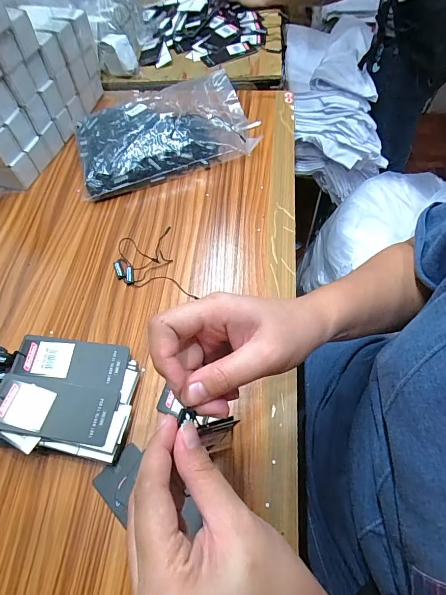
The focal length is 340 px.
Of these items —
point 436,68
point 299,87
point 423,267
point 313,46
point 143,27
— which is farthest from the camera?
point 313,46

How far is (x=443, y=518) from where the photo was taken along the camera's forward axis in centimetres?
20.2

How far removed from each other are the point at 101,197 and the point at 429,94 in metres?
0.980

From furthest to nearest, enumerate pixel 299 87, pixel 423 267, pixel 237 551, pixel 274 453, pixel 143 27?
pixel 299 87 > pixel 143 27 > pixel 274 453 > pixel 423 267 > pixel 237 551

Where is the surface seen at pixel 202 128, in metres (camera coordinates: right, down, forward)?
(-0.032, -0.268, 0.538)

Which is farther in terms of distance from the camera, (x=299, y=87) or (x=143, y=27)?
(x=299, y=87)

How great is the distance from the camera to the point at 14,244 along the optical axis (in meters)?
0.481

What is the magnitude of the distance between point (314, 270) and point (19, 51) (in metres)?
0.931

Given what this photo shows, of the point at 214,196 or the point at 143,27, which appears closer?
the point at 214,196

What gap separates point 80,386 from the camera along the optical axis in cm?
34.1

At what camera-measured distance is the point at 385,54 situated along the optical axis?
888 millimetres

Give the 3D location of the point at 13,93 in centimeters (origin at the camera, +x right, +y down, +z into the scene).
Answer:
(-29.4, -28.6, 47.6)

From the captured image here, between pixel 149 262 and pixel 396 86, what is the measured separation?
0.895 metres

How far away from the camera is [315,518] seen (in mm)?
367

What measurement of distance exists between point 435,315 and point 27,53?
1.978 feet

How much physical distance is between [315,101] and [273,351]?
1028 millimetres

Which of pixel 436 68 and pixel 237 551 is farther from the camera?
pixel 436 68

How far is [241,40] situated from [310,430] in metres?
0.759

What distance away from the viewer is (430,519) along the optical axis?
210 mm

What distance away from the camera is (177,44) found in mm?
716

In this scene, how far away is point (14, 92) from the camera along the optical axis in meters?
0.477

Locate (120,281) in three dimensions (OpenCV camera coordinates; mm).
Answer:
(-132, -20, 436)

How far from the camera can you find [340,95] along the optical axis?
3.182ft
